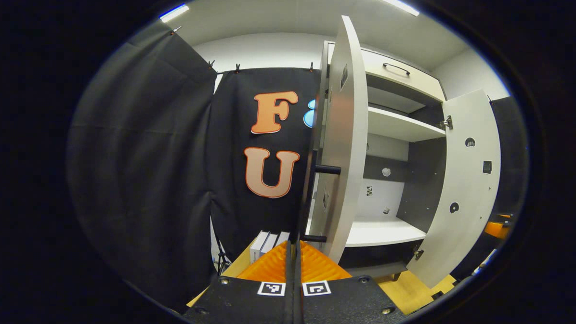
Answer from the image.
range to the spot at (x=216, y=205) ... 85.8 cm
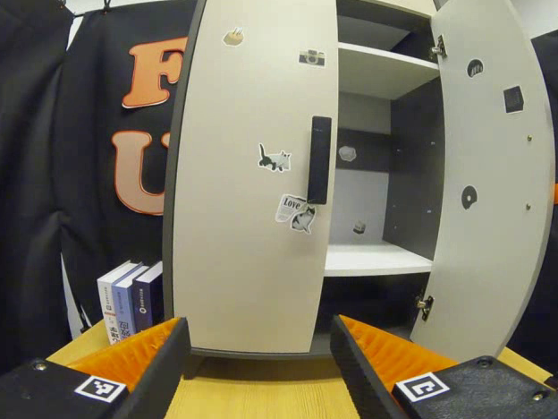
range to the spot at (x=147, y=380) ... 8.4 cm
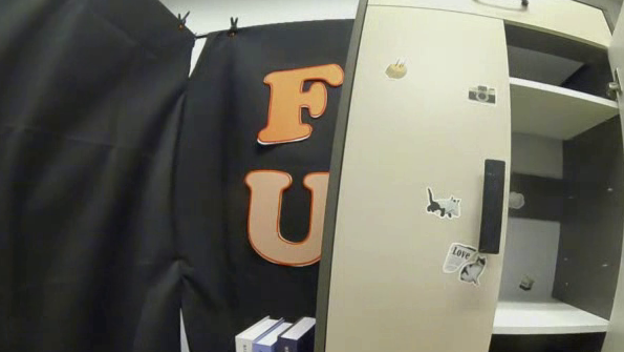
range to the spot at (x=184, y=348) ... 106.3 cm
